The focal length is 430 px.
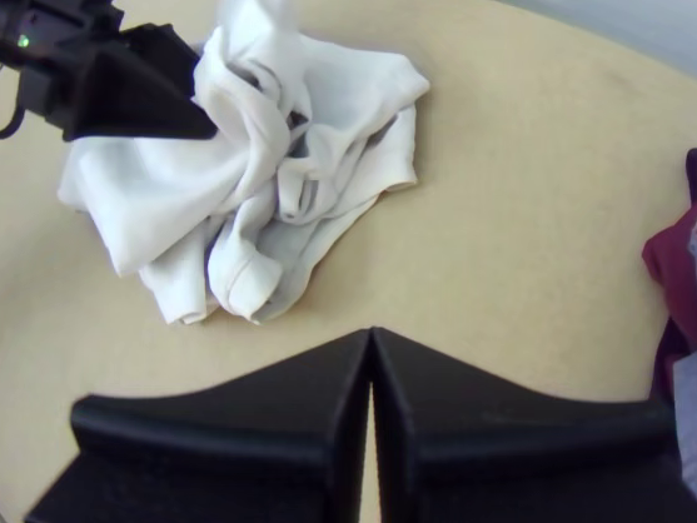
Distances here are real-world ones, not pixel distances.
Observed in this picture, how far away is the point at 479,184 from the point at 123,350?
0.313 meters

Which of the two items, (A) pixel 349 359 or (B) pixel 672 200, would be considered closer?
(A) pixel 349 359

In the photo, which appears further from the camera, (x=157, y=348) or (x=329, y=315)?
(x=157, y=348)

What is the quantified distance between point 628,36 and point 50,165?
640mm

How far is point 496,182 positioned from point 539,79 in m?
0.095

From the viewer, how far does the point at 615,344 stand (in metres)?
0.234

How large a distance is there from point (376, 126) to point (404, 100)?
2.9cm

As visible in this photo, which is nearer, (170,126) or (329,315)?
(170,126)

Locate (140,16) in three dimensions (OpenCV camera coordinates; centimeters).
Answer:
(-26.4, -29.5, 42.5)

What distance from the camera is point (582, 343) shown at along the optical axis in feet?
0.787

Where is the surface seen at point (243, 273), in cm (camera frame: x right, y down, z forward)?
(-6.4, 0.8, 25.7)

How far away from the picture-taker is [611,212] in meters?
0.250

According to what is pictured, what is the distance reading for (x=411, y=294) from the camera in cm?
27.6

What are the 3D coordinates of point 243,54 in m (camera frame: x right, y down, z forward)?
(-0.062, -0.116, 0.220)

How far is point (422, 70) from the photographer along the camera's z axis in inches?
12.10

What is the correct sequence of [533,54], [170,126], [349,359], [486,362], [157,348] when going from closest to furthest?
1. [349,359]
2. [170,126]
3. [486,362]
4. [533,54]
5. [157,348]

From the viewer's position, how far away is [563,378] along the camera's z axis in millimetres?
239

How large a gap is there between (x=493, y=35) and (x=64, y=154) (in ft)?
1.514

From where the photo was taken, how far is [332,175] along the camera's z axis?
28.3cm

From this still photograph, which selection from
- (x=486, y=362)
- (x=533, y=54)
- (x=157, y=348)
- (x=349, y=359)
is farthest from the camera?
(x=157, y=348)

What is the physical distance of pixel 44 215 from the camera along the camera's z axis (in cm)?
39.2

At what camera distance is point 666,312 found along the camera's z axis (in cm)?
22.7

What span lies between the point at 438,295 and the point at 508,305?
0.149 feet
